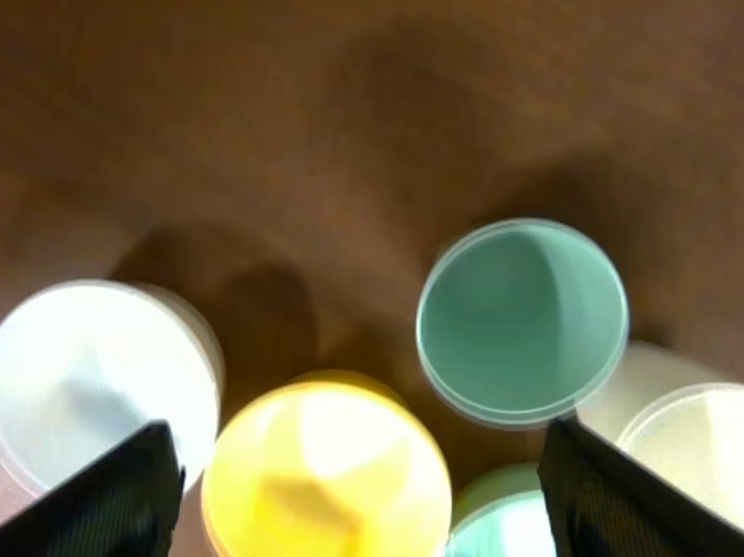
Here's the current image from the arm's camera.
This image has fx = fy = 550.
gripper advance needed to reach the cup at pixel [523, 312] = 17 centimeters.
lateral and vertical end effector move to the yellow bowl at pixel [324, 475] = 2 centimeters left and 18 centimeters down.
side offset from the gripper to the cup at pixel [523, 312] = 8 centimeters right.
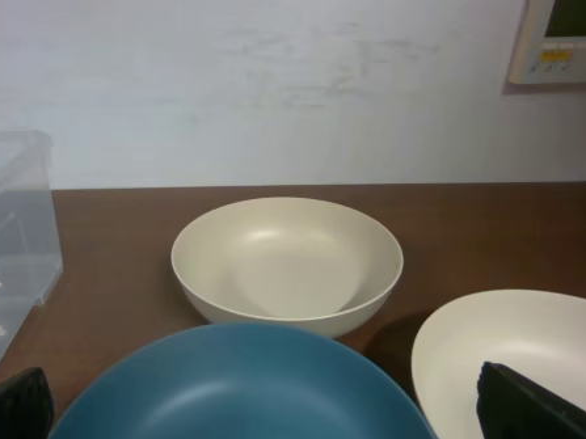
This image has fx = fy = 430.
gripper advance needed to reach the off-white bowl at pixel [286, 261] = 32 centimeters.
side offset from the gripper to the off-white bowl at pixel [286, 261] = 3 centimeters right.
